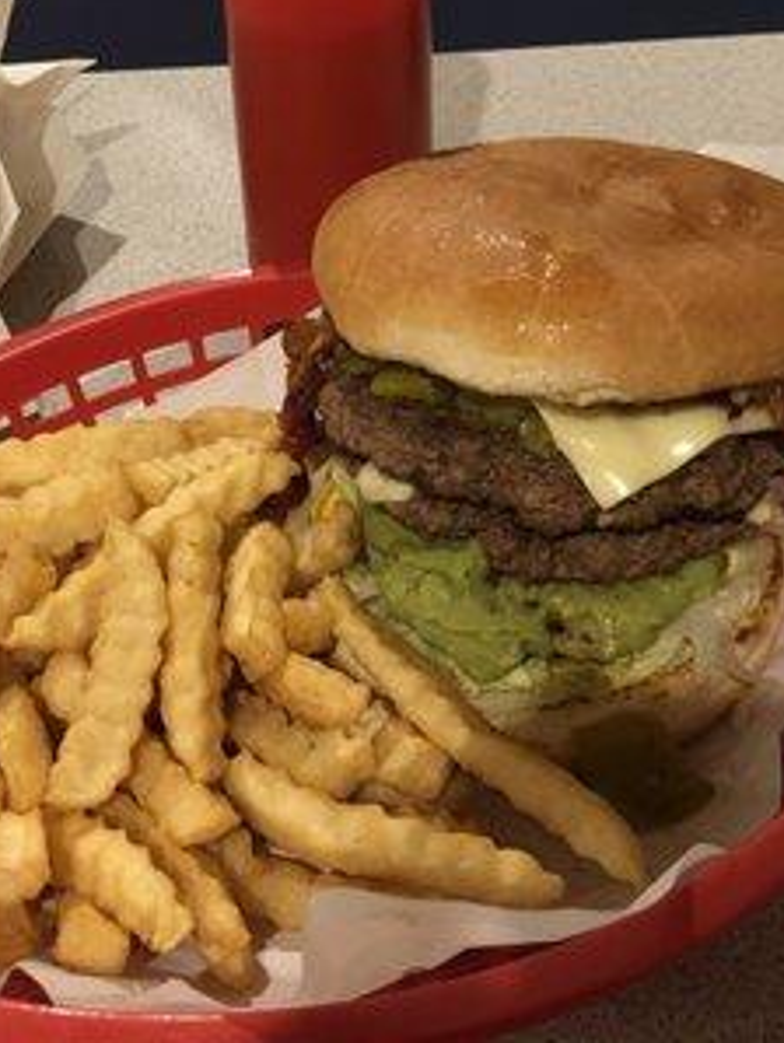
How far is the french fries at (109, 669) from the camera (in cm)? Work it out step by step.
Endpoints: (145, 538), (81, 809)
Real size ~ 5.1 cm
Size in the image = sqrt((145 - 81)**2 + (809 - 538)**2) = 278 px
Focal length ~ 1550 px
Distance from the camera = focal length * real size / size in the image = 1550 * 5.1 / 278 = 28.4 cm
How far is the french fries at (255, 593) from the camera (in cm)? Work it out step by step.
Endpoints: (257, 522), (255, 683)
Real size ~ 3.2 cm
Size in the image = sqrt((257 - 255)**2 + (683 - 522)**2) = 161 px
Distance from the camera = focal length * real size / size in the image = 1550 * 3.2 / 161 = 30.8 cm
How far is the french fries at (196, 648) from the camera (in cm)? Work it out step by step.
Endpoints: (196, 512), (194, 780)
Real size ~ 5.1 cm
Size in the image = sqrt((196 - 194)**2 + (780 - 512)**2) = 268 px
Distance from the camera = focal length * real size / size in the image = 1550 * 5.1 / 268 = 29.5 cm
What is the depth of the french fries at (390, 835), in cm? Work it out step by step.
Endpoints: (223, 782), (561, 899)
Real size ~ 6.0 cm
Size in the image = sqrt((561 - 223)**2 + (899 - 782)**2) = 358 px
Distance from the camera = focal length * real size / size in the image = 1550 * 6.0 / 358 = 26.0 cm
